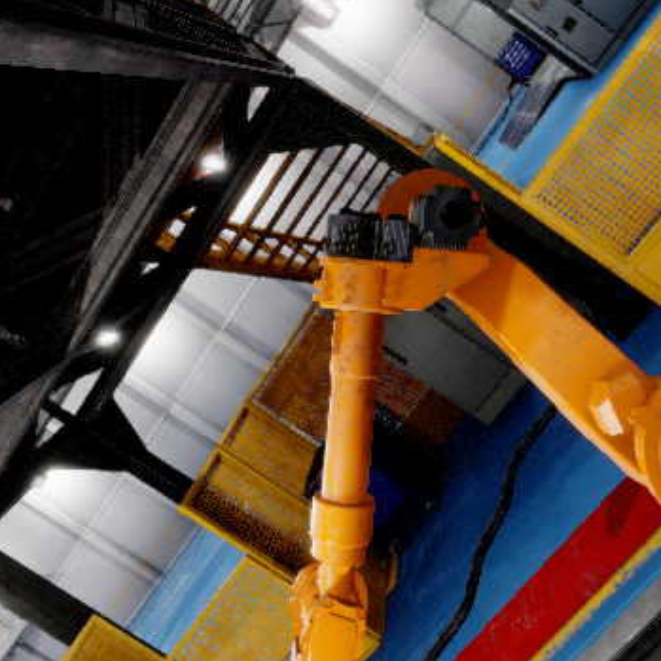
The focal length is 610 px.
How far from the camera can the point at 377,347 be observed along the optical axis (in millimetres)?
1866

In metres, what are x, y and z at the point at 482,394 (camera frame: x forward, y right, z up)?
(6.41, 1.61, -0.63)

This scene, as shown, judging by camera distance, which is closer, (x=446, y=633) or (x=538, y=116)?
(x=446, y=633)

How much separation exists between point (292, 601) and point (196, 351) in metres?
24.7

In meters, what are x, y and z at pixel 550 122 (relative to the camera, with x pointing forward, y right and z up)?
(12.45, 4.84, 4.59)

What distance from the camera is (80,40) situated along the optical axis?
5.35ft

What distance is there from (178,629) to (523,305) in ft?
57.5

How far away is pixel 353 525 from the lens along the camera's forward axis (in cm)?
185

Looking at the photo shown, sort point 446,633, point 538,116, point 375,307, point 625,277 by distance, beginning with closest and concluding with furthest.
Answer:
point 375,307 → point 625,277 → point 446,633 → point 538,116

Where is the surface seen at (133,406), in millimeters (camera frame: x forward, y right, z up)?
(27531, -8335, -2991)

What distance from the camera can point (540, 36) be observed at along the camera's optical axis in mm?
11334

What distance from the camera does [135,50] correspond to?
6.33 ft

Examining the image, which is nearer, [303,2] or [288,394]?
[288,394]

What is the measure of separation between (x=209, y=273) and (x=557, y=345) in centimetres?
2346

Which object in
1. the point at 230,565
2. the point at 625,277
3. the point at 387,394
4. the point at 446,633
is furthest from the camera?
the point at 230,565

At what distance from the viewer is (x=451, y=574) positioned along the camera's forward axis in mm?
5568

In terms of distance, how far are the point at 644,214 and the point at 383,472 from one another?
3.64m

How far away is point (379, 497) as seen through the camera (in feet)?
21.8

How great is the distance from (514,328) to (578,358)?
9.6 inches

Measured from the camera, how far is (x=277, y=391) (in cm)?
765

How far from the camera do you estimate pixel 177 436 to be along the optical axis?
2775cm

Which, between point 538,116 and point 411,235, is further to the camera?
point 538,116

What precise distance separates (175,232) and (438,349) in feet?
65.2
